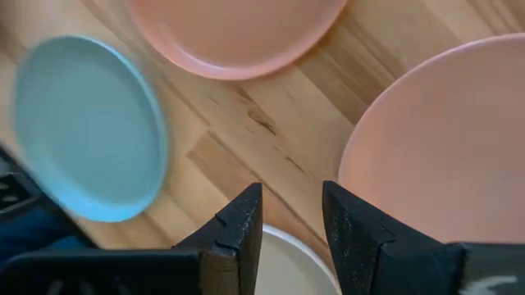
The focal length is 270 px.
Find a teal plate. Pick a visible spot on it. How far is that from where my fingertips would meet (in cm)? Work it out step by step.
Where the fingertips would meet: pixel (293, 193), depth: about 10.9 cm
Teal plate: pixel (90, 126), depth: about 27.7 cm
Forward = object depth - fingertip depth = 27.7 - 10.9 = 16.8 cm
Right of the fingertips: about -19.7 cm
Down from the fingertips: about -4.1 cm
Distance = sqrt(forward^2 + right^2 + down^2) = sqrt(16.8^2 + (-19.7)^2 + (-4.1)^2) = 26.2 cm
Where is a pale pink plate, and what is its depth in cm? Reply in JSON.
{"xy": [230, 39], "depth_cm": 21.4}
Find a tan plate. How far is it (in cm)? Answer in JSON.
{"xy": [432, 165], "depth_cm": 20.0}
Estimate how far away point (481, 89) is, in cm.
18.0
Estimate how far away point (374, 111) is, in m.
0.200
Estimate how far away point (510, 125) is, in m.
0.180
